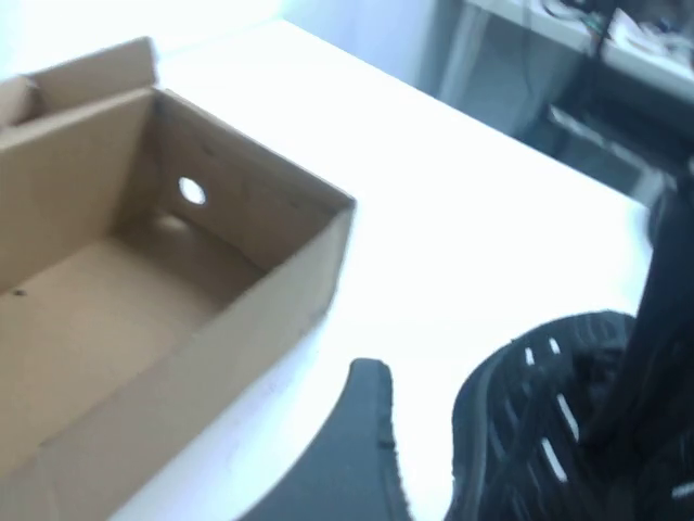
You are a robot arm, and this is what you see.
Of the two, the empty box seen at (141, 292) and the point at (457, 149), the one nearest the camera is the empty box seen at (141, 292).
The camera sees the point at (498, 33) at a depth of 59.7 inches.
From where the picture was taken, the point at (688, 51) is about 51.5 inches away.
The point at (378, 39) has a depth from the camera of 51.1 inches.
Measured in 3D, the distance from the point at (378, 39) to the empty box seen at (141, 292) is 35.7 inches.
